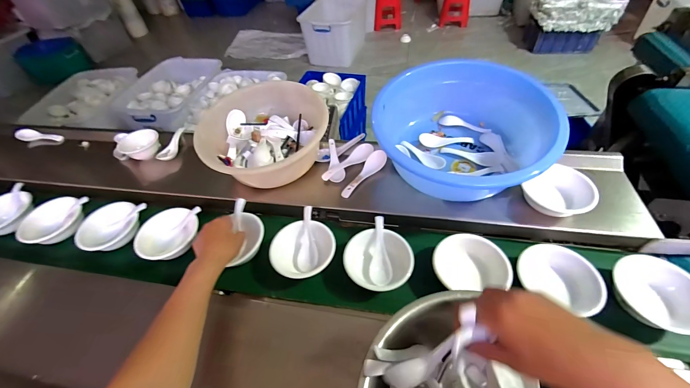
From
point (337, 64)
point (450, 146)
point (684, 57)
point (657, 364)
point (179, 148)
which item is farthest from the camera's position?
point (337, 64)

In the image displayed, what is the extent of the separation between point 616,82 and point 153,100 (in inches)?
96.34

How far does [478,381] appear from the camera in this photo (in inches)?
12.51

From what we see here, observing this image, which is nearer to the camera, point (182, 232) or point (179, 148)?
point (182, 232)

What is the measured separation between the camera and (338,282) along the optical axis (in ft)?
1.618

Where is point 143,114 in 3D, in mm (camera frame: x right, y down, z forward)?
(-1270, -500, 1841)

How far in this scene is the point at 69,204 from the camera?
0.653 m

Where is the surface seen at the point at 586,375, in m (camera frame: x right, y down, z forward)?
(0.177, 0.133, 0.214)

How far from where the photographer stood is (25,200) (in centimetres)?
67.8

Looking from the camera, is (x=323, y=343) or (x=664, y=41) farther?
(x=664, y=41)

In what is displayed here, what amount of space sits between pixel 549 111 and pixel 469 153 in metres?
0.149

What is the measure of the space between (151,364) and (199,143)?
0.394 m

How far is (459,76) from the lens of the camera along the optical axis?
59.4cm

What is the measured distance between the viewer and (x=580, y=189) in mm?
505

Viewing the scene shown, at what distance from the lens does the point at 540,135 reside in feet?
1.735

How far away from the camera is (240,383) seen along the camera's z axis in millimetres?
430

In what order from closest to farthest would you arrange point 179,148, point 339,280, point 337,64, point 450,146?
point 339,280 < point 450,146 < point 179,148 < point 337,64

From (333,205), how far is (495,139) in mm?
371

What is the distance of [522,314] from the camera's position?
0.245 metres

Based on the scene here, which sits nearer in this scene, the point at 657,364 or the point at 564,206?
the point at 657,364

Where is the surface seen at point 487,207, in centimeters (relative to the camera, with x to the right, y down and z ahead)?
(27.3, 2.6, 55.9)

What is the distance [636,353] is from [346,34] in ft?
9.058

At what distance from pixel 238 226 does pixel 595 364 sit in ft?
1.684
